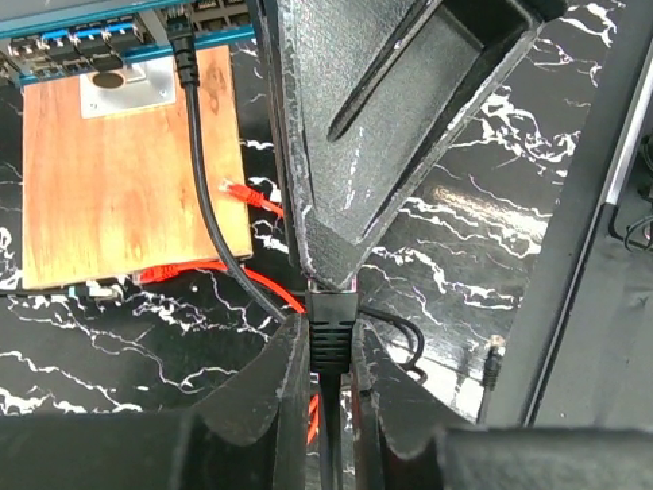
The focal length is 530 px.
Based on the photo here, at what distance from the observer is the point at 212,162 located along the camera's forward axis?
1.743 ft

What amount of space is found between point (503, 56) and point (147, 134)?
48.1 cm

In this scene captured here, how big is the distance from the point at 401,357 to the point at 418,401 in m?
0.401

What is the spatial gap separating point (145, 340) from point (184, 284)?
64 millimetres

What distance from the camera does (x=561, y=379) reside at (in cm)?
45.9

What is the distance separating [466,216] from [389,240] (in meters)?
0.079

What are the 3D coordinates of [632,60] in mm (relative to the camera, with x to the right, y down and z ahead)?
(325, -197, 554)

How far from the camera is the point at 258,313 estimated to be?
19.50 inches

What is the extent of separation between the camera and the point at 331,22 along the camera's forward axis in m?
0.121

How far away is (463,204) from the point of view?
0.515m

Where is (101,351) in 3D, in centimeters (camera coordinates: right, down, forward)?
(-21.1, 10.0, 49.5)

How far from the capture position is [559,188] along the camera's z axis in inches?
20.21

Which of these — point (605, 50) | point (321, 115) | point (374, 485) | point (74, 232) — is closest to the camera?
point (374, 485)

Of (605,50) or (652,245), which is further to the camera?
(605,50)

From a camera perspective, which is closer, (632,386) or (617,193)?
(632,386)

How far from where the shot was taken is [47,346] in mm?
500

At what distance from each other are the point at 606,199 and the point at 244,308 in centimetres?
36.5

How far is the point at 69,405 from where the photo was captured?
0.482m

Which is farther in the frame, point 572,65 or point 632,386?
point 572,65

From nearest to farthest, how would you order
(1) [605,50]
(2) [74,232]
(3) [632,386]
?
(3) [632,386] → (2) [74,232] → (1) [605,50]

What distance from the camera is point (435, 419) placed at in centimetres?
7.7

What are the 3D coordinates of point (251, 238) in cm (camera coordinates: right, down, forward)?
(-7.3, -0.6, 51.8)

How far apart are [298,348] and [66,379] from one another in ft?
1.493
